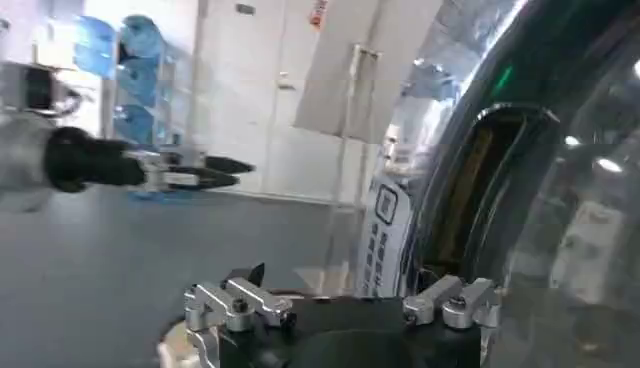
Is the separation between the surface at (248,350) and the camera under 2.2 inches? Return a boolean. False
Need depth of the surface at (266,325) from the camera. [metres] Roughly 0.130 metres
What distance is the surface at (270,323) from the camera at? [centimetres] Roughly 12.9 centimetres
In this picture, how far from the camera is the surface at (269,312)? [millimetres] Roughly 129 millimetres
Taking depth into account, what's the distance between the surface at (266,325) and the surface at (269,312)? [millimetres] Roughly 6 millimetres
